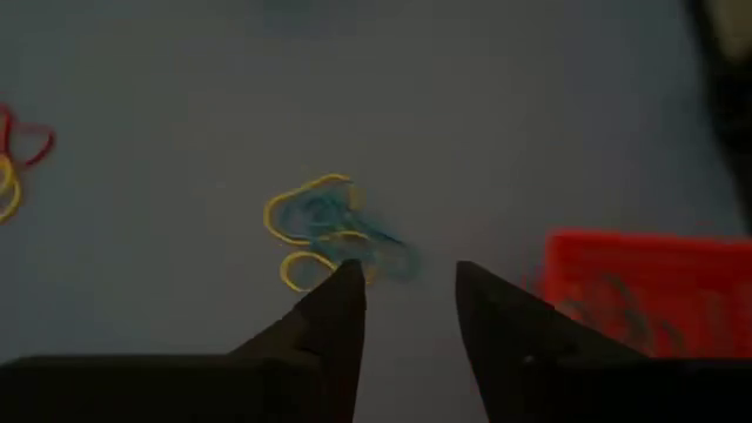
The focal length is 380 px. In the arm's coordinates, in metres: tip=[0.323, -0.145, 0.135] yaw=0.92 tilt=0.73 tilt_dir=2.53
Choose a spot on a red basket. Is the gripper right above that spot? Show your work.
Red basket: at (656, 289)
Spot straight below the gripper: (405, 327)
Gap right in the picture ~ 0.151 m
Gap up in the picture ~ 0.020 m
Picture right, in the arm's axes = (cos(yaw), sin(yaw)) = (cos(0.92), sin(0.92)) = (0.606, 0.796)
Picture up, in the arm's axes = (-sin(yaw), cos(yaw)) = (-0.796, 0.606)
Move = gap right * picture right + gap up * picture up = 0.151 * (0.606, 0.796) + 0.020 * (-0.796, 0.606) = (0.076, 0.132) m
Target = tip + move = (0.323, -0.145) + (0.076, 0.132) = (0.399, -0.013) m
Length of the move = sqrt(0.076**2 + 0.132**2) = 0.152 m
Lined up (within 0.02 m)? 0.152 >= 0.02, so no
